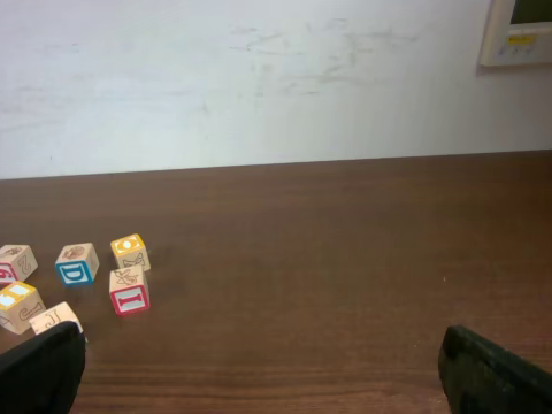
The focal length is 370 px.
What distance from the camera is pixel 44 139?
0.586 metres

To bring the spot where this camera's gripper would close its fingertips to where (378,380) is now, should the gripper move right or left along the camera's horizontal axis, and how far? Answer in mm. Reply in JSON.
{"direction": "right", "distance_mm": 79}

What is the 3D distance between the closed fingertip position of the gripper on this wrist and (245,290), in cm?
27.3

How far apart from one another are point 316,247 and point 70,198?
0.380 m

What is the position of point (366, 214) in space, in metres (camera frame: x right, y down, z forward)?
(0.114, 0.009, 0.480)

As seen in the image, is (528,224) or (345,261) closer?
(345,261)

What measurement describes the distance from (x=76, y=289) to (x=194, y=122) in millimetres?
314

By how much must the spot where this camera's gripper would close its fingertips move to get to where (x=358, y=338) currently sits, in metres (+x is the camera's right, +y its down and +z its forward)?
(0.072, 0.074, 0.215)

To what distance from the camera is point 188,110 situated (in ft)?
1.884

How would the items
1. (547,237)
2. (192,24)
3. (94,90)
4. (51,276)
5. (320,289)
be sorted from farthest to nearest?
(94,90)
(192,24)
(547,237)
(51,276)
(320,289)

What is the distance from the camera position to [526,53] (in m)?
0.550

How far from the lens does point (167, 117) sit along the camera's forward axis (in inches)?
22.77

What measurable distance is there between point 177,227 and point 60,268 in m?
0.142

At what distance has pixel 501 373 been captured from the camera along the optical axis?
0.240 ft

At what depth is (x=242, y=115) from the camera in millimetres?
582

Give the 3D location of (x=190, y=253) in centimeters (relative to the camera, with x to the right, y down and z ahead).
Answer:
(-9.7, 5.3, 41.8)

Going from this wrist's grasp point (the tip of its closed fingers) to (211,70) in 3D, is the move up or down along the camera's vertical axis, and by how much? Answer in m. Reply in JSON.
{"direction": "up", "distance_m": 0.235}

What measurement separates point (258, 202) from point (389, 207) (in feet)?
0.568

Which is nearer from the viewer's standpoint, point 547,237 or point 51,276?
point 51,276

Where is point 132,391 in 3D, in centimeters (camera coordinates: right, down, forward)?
(-10.6, 13.6, 27.0)

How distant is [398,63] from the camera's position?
0.553 meters

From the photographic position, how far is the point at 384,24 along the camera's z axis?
0.525 meters

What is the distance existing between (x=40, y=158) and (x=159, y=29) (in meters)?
0.298

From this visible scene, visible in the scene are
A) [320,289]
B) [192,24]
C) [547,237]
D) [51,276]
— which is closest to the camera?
[320,289]

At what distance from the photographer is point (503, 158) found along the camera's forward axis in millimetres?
618

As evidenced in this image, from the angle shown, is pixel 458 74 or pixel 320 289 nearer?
pixel 320 289

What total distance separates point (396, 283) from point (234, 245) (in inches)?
7.04
